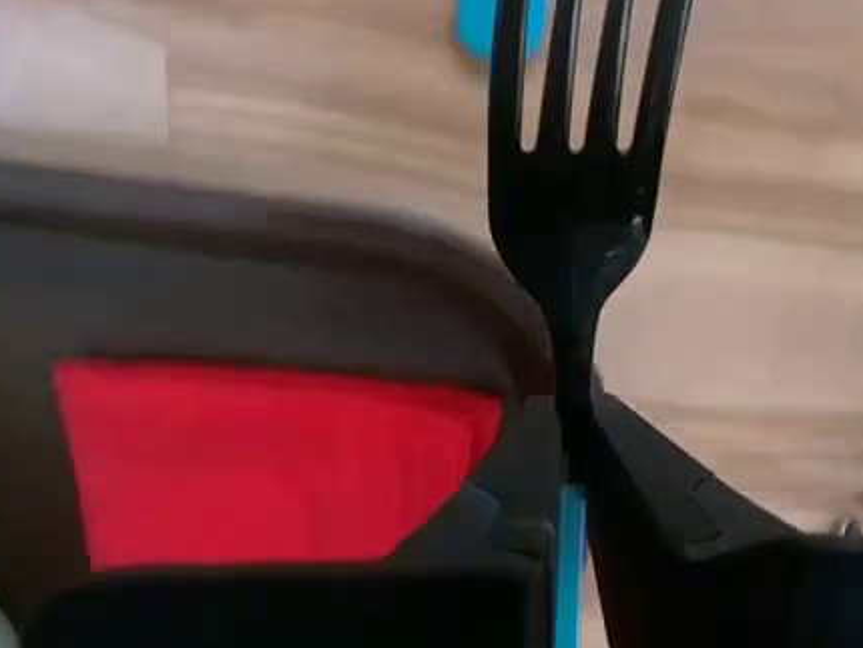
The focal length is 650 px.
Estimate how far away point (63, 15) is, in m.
0.149
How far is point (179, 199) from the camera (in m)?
0.163
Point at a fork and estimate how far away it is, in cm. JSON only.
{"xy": [568, 197], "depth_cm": 10.3}
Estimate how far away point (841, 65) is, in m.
0.161
